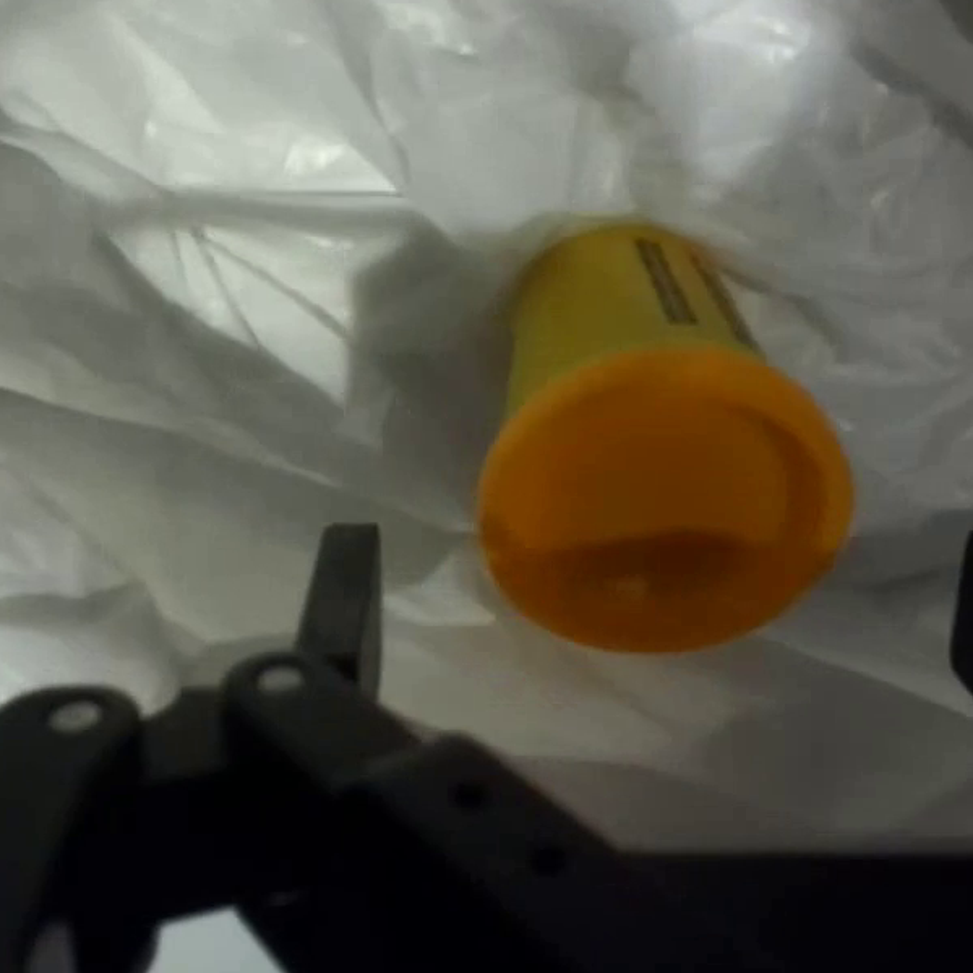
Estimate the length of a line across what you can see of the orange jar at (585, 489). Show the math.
Actual size ~ 4.7 cm
Edge pixels: (487, 563), (762, 356)
Apparent size = sqrt((762 - 487)**2 + (563 - 356)**2) = 344 px
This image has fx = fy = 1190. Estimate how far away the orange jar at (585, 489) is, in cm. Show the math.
Depth = focal length * actual size / apparent size = 1190 * 4.7 / 344 = 16.3 cm
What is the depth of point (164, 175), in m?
0.182
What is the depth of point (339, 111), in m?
0.172
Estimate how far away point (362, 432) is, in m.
0.204
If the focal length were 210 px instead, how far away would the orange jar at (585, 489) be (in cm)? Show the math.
Depth = focal length * actual size / apparent size = 210 * 4.7 / 344 = 2.9 cm
